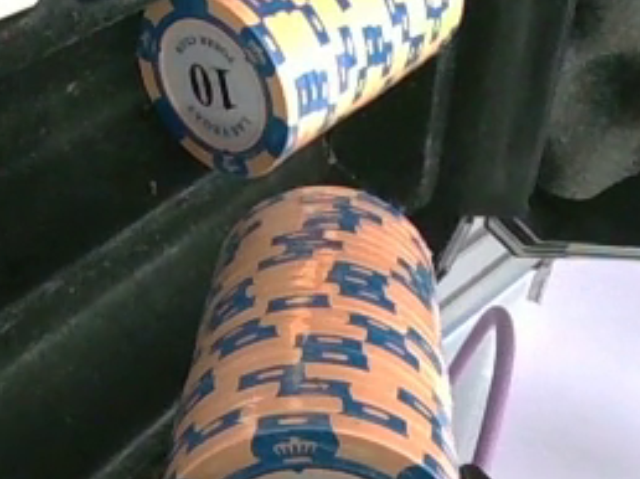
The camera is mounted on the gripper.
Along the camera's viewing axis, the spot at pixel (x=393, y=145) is 27 cm out.
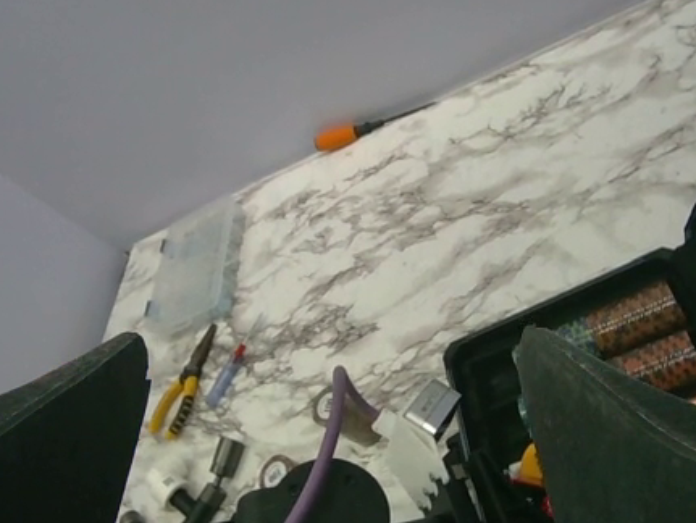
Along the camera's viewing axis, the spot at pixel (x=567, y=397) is 11 cm out.
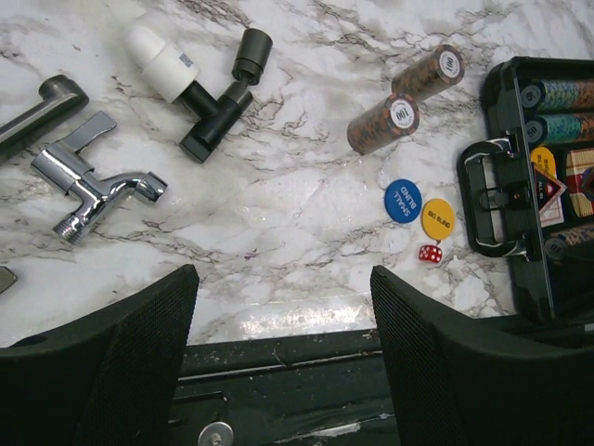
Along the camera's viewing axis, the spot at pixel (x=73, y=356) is 7 cm out.
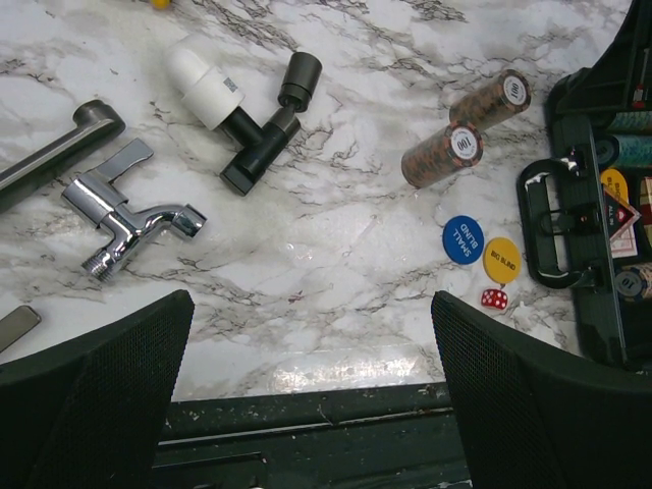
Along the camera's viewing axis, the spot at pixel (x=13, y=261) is 26 cm out.
